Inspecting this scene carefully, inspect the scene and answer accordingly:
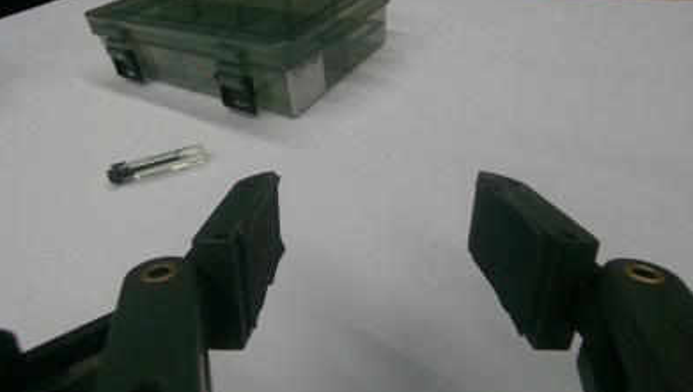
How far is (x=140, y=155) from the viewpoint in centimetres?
22.9

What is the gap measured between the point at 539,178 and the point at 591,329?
132 millimetres

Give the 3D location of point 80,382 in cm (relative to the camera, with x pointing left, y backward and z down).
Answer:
(4.3, -6.2, 3.0)

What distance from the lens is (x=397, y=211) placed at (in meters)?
0.178

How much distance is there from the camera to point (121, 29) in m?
0.274

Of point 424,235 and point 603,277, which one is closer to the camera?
point 603,277

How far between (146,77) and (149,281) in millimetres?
286

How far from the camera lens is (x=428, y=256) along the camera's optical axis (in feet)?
0.523

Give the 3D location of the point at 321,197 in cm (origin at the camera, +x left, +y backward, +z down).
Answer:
(1.2, -18.9, 0.1)

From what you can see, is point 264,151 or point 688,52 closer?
point 264,151

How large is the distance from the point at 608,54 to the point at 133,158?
32.8cm

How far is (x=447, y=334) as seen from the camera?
135 millimetres

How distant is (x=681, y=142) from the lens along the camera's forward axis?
20.1 centimetres

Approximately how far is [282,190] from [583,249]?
5.74 inches

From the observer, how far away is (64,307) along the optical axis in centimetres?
15.6

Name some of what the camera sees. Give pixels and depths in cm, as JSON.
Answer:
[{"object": "vial", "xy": [156, 164], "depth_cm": 21.1}]

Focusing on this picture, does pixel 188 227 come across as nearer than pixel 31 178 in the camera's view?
Yes

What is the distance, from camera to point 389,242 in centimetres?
16.6
